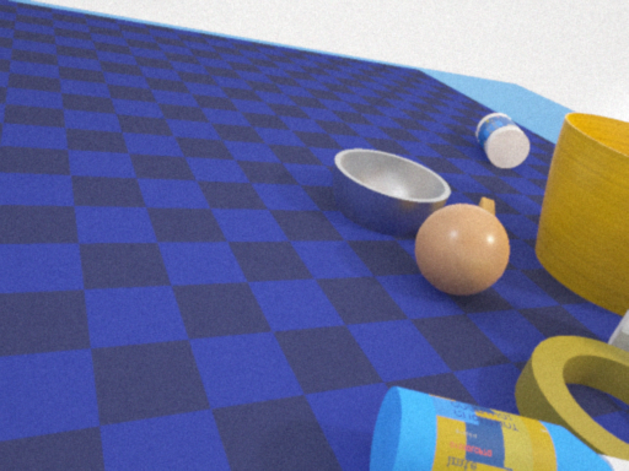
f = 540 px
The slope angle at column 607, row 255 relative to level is 76°.
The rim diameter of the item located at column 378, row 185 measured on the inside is 3.8 inches.
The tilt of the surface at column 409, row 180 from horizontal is 76°.
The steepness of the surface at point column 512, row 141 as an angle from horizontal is 90°.
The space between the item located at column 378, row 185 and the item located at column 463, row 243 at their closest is 1.1 inches.
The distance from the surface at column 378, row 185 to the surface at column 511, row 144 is 10.6 inches.
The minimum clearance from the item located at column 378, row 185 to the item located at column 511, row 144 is 9.1 inches.
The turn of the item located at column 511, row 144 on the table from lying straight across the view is 86°.
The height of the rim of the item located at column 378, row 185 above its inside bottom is 1.5 inches.
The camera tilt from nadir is 62°.
